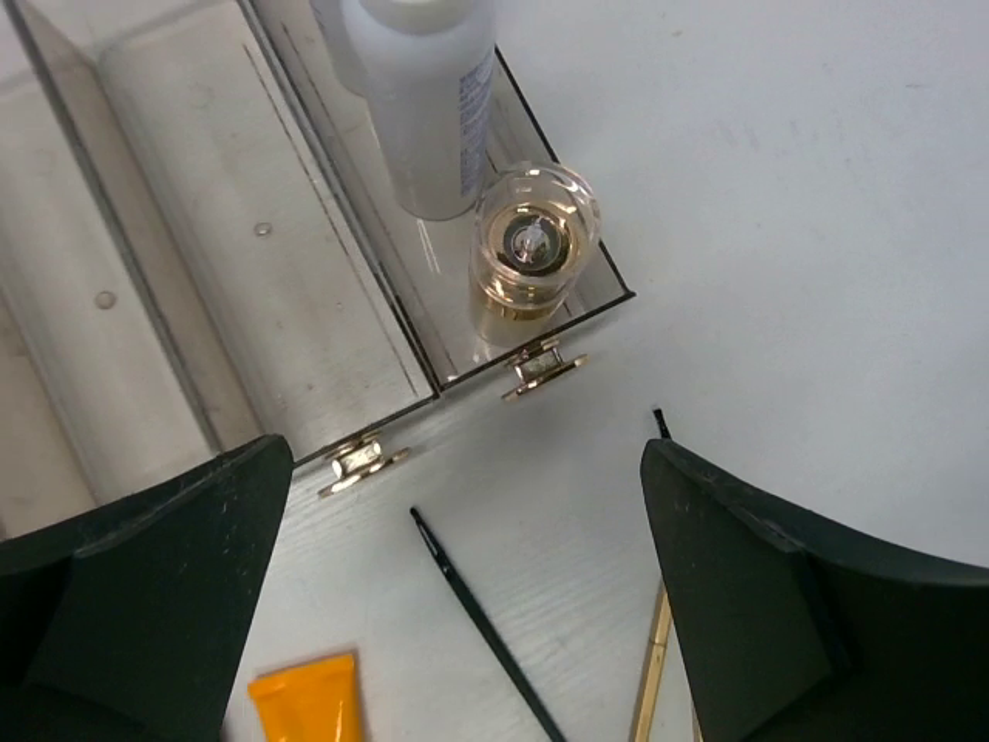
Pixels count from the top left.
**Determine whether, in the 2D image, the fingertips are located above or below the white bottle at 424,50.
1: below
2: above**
1

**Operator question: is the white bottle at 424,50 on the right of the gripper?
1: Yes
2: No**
2

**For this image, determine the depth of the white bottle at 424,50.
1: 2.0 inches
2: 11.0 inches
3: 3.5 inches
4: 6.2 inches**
4

